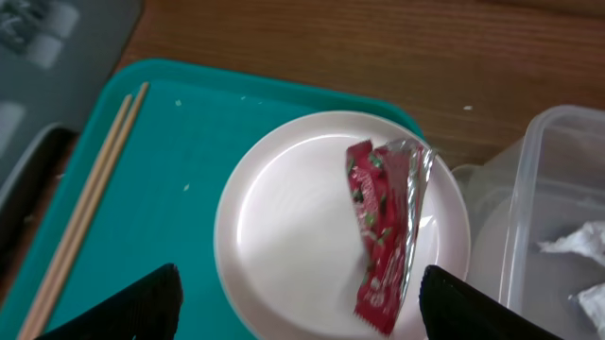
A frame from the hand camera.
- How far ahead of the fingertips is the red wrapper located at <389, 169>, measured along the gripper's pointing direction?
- 0.142 m.
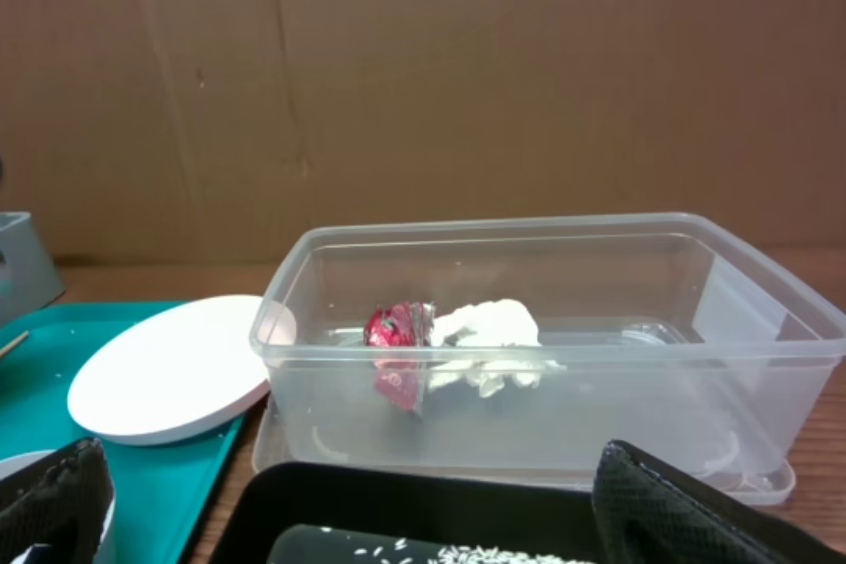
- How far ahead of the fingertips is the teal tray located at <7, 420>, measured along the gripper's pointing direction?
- 0.250 m.
